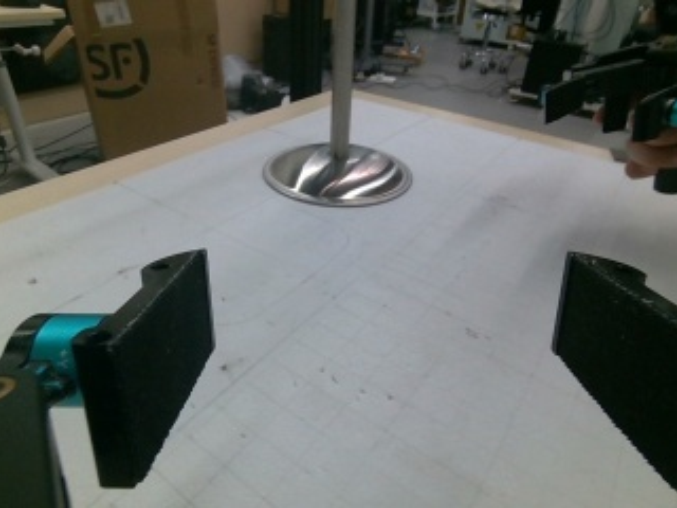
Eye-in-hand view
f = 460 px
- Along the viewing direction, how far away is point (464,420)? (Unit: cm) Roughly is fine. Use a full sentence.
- From where the picture was taken, point (464,420) is about 23 cm away.
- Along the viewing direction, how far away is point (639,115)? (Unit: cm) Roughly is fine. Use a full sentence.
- From where the picture was taken, point (639,115) is about 27 cm away.
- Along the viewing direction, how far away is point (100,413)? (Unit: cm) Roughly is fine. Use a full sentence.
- From where the picture was taken, point (100,413) is about 7 cm away.
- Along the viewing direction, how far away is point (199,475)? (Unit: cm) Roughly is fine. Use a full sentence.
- From where the picture was taken, point (199,475) is about 20 cm away.
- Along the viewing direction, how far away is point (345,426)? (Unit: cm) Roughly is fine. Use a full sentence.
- From where the picture was taken, point (345,426) is about 22 cm away.
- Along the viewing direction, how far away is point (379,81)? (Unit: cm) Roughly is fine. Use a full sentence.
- From where the picture was taken, point (379,81) is about 331 cm away.
